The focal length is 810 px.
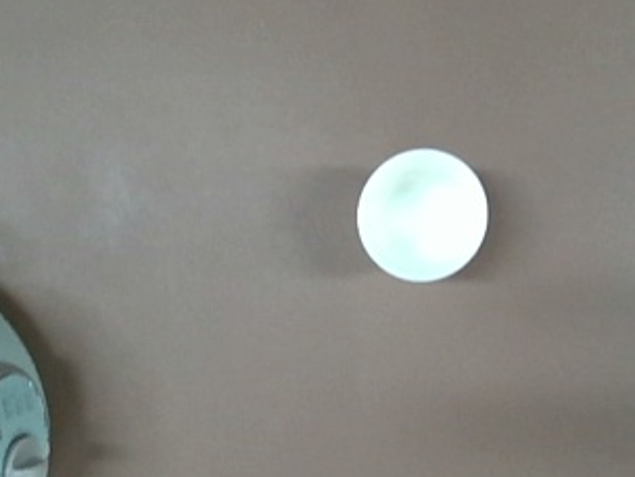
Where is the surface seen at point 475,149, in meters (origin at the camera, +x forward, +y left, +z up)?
(0.560, -0.110, 0.061)

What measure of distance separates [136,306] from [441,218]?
228 millimetres

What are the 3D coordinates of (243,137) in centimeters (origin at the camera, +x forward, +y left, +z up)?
(57.4, 5.0, 6.9)

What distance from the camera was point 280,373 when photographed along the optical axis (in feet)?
1.87

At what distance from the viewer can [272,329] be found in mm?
571

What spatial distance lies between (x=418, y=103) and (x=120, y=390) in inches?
11.44

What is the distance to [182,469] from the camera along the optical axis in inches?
22.62

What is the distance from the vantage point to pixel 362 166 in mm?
567

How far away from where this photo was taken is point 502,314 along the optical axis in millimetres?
557

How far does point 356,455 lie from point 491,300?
145mm

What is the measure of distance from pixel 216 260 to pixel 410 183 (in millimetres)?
159

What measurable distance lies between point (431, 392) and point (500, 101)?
0.21 metres

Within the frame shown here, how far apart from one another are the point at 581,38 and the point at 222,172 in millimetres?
264

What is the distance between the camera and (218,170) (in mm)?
575

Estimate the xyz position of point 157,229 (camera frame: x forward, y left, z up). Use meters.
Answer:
(0.578, 0.111, 0.006)

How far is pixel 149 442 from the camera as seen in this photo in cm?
57.7

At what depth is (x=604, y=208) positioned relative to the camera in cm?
55.2

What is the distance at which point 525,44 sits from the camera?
558 millimetres
